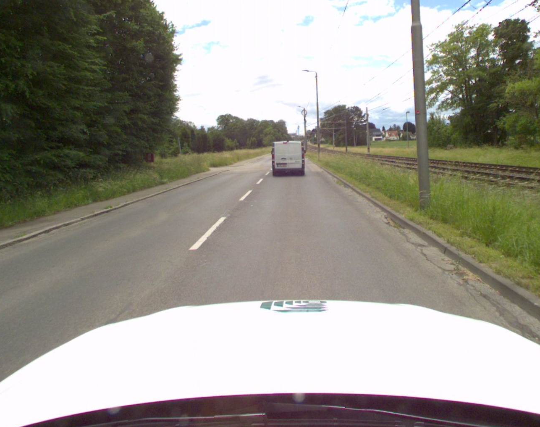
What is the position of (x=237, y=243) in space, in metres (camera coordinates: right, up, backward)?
(-0.53, -0.45, -7.00)

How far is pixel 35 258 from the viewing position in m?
6.90

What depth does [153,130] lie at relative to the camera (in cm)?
2680

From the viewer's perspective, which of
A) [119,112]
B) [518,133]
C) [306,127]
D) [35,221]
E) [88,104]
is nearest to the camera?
[35,221]

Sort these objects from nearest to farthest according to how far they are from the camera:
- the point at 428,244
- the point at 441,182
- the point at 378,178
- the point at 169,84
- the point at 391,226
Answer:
the point at 428,244 → the point at 391,226 → the point at 441,182 → the point at 378,178 → the point at 169,84

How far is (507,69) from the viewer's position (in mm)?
43608

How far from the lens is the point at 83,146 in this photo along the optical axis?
19593mm

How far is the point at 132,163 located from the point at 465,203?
23.4 meters

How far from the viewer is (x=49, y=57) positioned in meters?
13.9

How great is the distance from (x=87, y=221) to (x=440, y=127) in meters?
57.2

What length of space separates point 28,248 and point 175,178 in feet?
55.2

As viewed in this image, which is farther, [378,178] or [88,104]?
[88,104]

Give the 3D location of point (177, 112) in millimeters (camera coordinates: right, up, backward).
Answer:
(-6746, 7392, -29511)

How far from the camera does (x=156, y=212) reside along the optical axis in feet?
37.0

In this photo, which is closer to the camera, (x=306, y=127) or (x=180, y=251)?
(x=180, y=251)

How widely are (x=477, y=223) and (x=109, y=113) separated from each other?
18161mm

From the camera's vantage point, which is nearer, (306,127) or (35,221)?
(35,221)

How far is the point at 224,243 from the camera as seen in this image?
691 cm

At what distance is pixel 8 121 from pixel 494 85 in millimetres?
50118

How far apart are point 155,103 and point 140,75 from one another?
2299 millimetres

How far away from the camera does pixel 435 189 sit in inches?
325

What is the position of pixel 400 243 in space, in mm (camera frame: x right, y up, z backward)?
(2066, -438, -6456)

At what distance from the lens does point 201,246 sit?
269 inches
